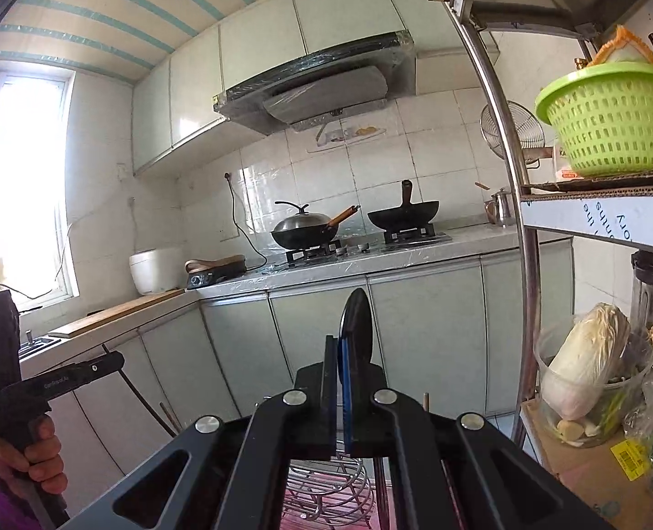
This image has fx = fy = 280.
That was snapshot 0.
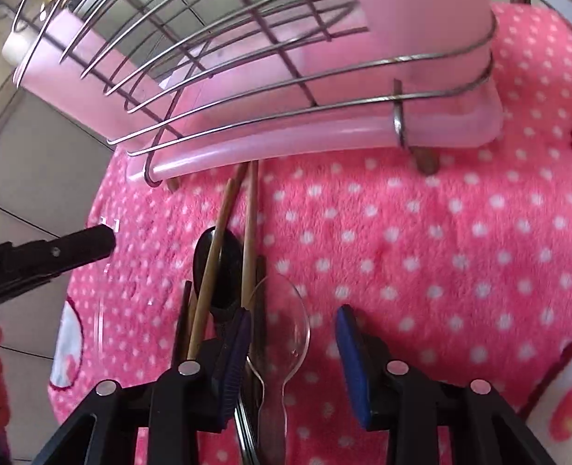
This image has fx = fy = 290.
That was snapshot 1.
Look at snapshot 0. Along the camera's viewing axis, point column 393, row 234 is 1.18 m out.
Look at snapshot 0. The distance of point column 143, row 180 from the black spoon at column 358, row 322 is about 1.93 m.
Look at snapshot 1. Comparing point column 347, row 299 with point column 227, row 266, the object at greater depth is point column 227, row 266.
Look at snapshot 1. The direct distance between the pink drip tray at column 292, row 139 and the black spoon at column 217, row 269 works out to 0.08 m.
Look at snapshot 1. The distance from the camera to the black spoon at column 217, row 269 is 0.15 m.
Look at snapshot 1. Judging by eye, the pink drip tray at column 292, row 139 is 0.13 m from the camera.
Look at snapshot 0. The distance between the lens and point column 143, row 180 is 1.50 m.
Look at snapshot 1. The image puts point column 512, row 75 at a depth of 0.12 m.
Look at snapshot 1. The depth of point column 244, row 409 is 0.12 m.
